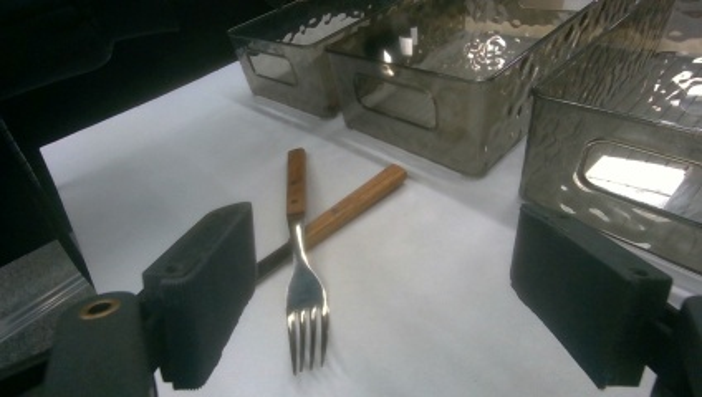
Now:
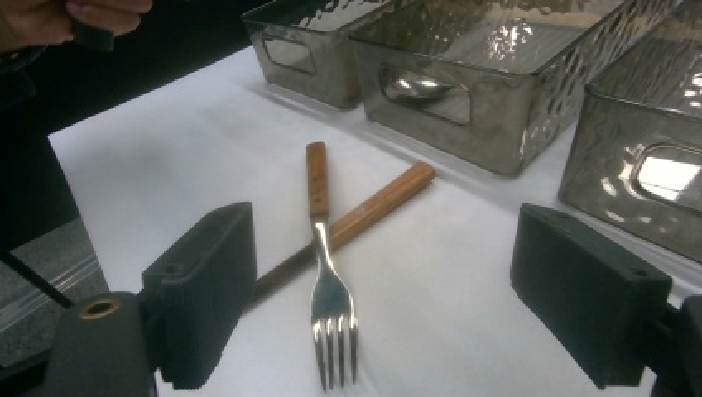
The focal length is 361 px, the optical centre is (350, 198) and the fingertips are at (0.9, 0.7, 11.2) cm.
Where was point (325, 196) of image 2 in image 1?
[302, 198]
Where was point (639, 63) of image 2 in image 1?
[587, 69]
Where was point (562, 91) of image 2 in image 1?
[520, 96]
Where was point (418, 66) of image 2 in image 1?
[388, 76]
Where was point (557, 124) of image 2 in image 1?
[519, 128]
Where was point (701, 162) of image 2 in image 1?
[630, 156]
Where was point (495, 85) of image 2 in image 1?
[456, 91]
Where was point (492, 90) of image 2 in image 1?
[454, 95]
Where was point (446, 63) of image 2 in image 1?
[411, 71]
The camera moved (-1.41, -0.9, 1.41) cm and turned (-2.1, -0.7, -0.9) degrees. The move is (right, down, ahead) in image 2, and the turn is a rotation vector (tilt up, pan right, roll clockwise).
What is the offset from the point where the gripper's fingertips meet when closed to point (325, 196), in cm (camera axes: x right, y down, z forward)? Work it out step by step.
In image 1: (302, 198)
Lens distortion: small
Corrected for the turn = (302, 198) rotated by (2.1, 0.7, 0.9) degrees = (307, 184)
Parallax in x = 307 - 325 = -18 px
Pixels from centre = 307 - 350 = -43 px
Depth = (focal length × move right - pixels from centre × move ahead) / parallax = (361 × (-1.41) - (-43) × 1.41) / (-18) = (-509.01 - (-60.63)) / (-18) = -448.38 / (-18) = 24.9 cm
Right of the camera = (x - centre x) × depth / focal length = (325 - 350) × 24.9 / 361 = -1.7 cm
Down from the camera = (y - centre y) × depth / focal length = (196 - 198) × 24.9 / 361 = -0.1 cm
From the fingertips = (right, down, depth) - fingertips = (-1.7, -0.1, 24.9) - (0.9, 0.7, 11.2) = (-2.6, -0.8, 13.7) cm
Between the fingers? no
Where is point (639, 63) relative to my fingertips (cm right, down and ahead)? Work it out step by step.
In image 1: (587, 69)
Lens distortion: small
Corrected for the turn = (587, 69) rotated by (2.1, 0.7, 0.9) degrees = (599, 57)
Parallax in x = 599 - 639 = -40 px
Pixels from centre = 599 - 350 = 249 px
Depth = (focal length × move right - pixels from centre × move ahead) / parallax = (361 × (-1.41) - 249 × 1.41) / (-40) = (-509.01 - 351.09) / (-40) = -860.1 / (-40) = 21.5 cm
Right of the camera ≈ 17.4 cm
Down from the camera ≈ -8.1 cm
From the fingertips = (right, down, depth) - fingertips = (17.4, -8.1, 21.5) - (0.9, 0.7, 11.2) = (16.5, -8.8, 10.3) cm
Between the fingers? no
